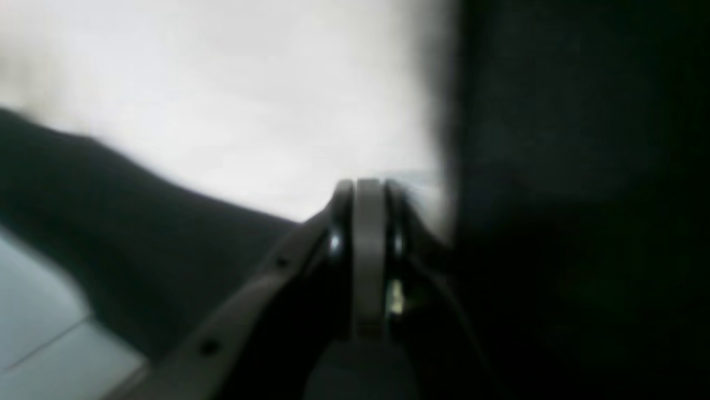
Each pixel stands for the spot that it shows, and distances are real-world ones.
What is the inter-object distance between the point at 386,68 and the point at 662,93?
65 millimetres

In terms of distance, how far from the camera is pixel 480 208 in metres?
0.114

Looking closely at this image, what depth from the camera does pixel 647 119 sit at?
8.3 cm

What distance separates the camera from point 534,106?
0.093 meters

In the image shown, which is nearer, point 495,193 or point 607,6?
point 607,6

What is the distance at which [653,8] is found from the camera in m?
0.074

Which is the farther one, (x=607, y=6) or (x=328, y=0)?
(x=328, y=0)

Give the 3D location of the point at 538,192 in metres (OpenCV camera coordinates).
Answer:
(0.051, -0.002, 0.103)

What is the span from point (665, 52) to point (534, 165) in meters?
0.035

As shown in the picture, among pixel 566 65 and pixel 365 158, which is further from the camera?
pixel 365 158

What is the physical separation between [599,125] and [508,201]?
30mm

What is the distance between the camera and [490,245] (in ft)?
0.381

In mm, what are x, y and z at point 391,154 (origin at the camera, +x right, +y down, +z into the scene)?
(12, -14, 122)

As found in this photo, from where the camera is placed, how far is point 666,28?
0.075 m

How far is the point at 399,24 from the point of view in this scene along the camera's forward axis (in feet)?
0.331

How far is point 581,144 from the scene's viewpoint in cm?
9.2

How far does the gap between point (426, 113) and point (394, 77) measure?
1.4cm
